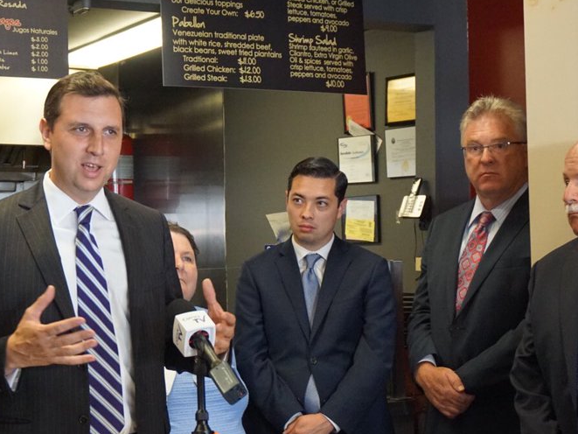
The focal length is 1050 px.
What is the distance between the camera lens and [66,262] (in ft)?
7.38

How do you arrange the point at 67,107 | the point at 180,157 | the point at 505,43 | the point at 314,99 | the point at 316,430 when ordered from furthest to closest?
the point at 180,157 > the point at 314,99 > the point at 505,43 > the point at 316,430 > the point at 67,107

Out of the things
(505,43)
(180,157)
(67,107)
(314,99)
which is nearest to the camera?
(67,107)

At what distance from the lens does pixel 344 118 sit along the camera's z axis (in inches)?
231

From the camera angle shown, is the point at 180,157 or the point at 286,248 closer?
the point at 286,248

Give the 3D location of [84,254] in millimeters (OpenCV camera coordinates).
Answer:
(-440, 80, 2232)

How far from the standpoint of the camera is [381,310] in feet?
10.9

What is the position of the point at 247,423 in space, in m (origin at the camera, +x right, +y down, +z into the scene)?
(-0.13, 0.65, 3.28)

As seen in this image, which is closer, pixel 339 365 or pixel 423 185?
pixel 339 365

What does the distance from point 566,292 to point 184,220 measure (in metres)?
4.71

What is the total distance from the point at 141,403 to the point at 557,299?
44.8 inches

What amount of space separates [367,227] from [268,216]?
2.55 feet

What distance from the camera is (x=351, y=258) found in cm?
337

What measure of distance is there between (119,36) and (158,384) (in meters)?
4.04

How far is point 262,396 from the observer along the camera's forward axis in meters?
3.17

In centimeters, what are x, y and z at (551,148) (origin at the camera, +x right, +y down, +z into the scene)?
(77, -20, 314)

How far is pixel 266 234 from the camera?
6.43 m

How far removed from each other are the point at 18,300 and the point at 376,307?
4.65 feet

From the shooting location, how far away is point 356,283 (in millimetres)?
3317

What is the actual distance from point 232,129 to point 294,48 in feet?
7.09

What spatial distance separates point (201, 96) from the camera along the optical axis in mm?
6972

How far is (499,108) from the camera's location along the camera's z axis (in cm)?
331
